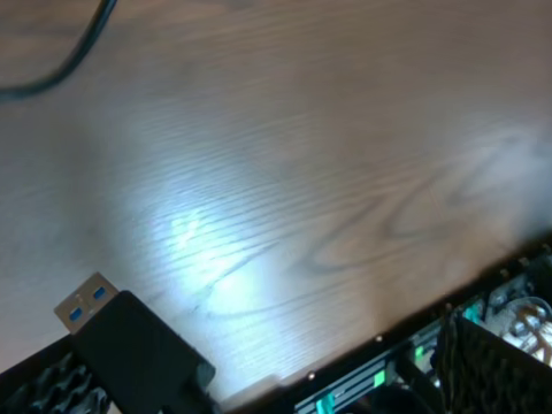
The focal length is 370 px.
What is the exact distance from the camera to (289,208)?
315mm

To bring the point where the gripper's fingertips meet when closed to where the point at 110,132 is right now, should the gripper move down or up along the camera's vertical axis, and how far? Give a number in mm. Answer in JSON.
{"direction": "up", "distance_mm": 79}

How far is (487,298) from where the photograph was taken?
0.499 m

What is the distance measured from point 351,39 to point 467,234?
0.300m

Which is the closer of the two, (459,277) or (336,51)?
(336,51)

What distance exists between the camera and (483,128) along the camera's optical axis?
1.259 feet

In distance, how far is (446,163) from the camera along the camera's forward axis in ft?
1.252

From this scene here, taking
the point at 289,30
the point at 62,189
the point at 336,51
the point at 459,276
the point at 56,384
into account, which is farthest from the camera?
the point at 459,276

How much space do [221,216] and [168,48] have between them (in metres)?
0.123

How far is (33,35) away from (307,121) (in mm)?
178

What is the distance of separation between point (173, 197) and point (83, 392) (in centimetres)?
19.1

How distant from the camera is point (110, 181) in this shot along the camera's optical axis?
0.789ft

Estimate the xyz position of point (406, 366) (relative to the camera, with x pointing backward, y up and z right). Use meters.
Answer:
(-0.464, -0.200, 0.164)

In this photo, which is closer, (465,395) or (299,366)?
(465,395)

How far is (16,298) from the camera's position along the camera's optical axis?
0.803 feet

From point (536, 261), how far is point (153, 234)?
541 mm

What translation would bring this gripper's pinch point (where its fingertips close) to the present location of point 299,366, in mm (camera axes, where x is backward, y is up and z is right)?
(-320, -144, 26)

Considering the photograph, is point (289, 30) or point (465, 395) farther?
point (289, 30)

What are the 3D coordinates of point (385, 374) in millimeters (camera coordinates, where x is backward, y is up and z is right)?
(-469, -212, 139)

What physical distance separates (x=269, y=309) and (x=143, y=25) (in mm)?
257

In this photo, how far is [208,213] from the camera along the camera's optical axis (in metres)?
0.283

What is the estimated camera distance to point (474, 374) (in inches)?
3.12

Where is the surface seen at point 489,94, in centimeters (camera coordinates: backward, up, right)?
(-36.7, 11.2, 21.3)

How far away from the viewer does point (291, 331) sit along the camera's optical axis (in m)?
0.384

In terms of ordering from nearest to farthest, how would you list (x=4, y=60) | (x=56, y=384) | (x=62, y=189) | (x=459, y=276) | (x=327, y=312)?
(x=56, y=384) < (x=4, y=60) < (x=62, y=189) < (x=327, y=312) < (x=459, y=276)

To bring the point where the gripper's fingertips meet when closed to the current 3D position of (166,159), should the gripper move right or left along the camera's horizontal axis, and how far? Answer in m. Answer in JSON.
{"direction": "left", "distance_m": 0.074}

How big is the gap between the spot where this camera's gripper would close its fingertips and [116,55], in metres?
0.191
